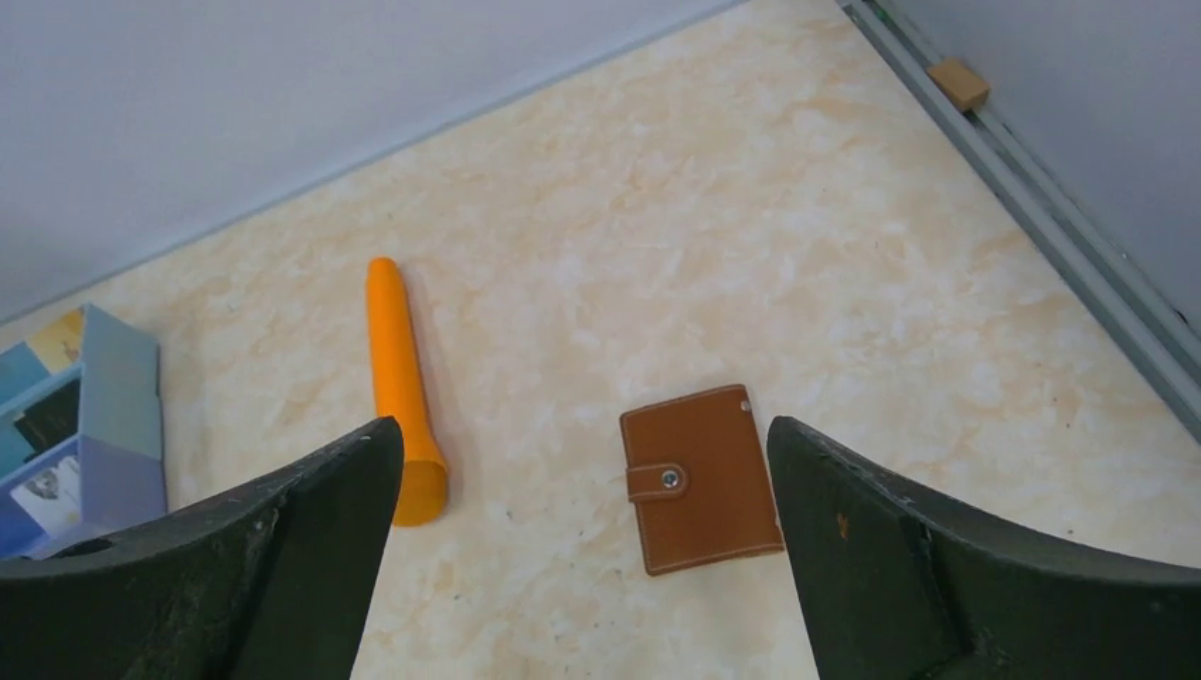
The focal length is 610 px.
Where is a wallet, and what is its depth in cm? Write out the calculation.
Position in the image: (698, 485)
Edge pixels: (678, 399), (716, 561)
Size in the image = sqrt((716 - 678)^2 + (561 - 399)^2) = 166 px
Physical size: about 10.1 cm
Depth = focal length * physical size / size in the image = 610 * 10.1 / 166 = 37.1 cm
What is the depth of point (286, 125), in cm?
59.7
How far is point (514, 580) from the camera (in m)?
0.385
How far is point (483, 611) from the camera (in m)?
0.381
